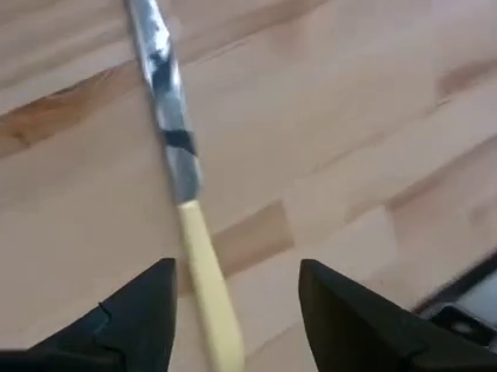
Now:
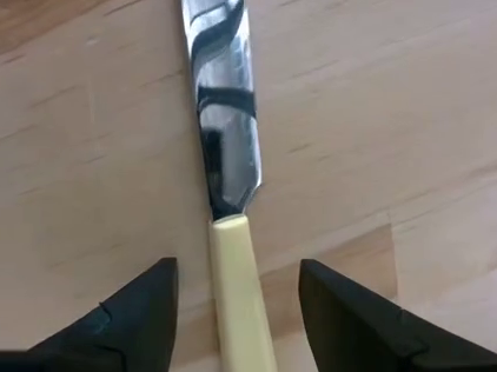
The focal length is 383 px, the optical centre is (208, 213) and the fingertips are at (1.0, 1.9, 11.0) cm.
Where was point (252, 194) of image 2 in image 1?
[199, 187]
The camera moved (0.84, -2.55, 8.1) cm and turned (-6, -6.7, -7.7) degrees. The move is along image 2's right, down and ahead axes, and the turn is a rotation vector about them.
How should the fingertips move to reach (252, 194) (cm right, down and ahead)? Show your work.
Same point in image 1: (199, 187)
Lens distortion: small
With the camera's turn undone = (199, 187) rotated by (6, 6.7, 7.7) degrees = (250, 148)
Parallax in y = 148 - 194 = -46 px
Pixels from centre = 148 - 213 = -65 px
Depth = (focal length * move down - pixels from centre * move ahead) / parallax = (383 * (-2.55) - (-65) * 8.1) / (-46) = (-976.65 - (-526.5)) / (-46) = -450.15 / (-46) = 9.8 cm
Right of the camera = (x - centre x) * depth / focal length = (252 - 208) * 9.8 / 383 = 1.1 cm
Down from the camera = (y - centre y) * depth / focal length = (194 - 213) * 9.8 / 383 = -0.5 cm
Offset = (right, down, depth) - fingertips = (1.1, -0.5, 9.8) - (1.0, 1.9, 11.0) = (0.1, -2.4, -1.2) cm
Between the fingers? no
